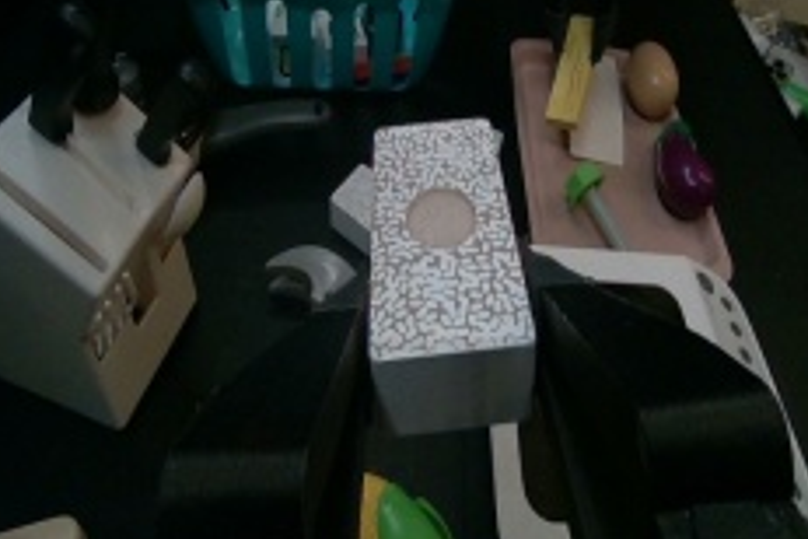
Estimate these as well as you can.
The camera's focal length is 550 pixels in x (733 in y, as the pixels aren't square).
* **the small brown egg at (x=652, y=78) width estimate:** 1.8 in
